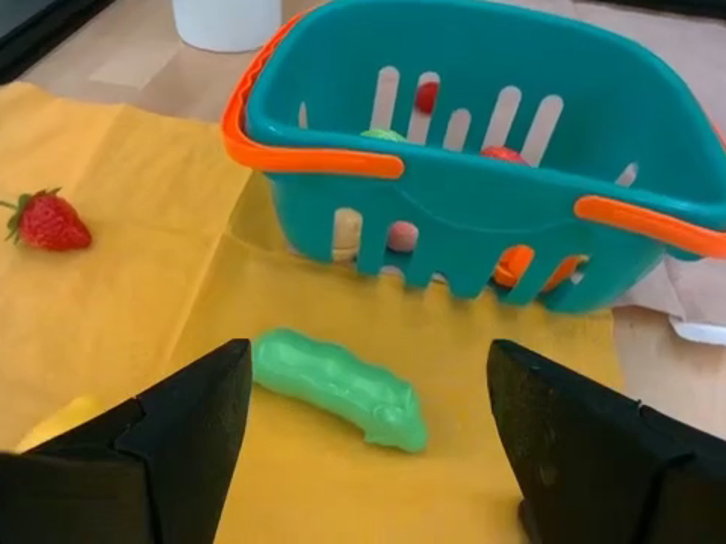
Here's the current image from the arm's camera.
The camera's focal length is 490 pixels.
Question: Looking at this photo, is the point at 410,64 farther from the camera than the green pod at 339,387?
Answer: yes

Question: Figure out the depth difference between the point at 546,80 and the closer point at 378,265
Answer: around 5.1 cm

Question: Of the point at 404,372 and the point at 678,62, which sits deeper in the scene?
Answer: the point at 678,62

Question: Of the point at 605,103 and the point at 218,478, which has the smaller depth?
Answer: the point at 218,478

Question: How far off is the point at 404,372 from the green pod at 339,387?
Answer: around 4.3 cm

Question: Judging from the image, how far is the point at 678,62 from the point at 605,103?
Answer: around 28.8 cm

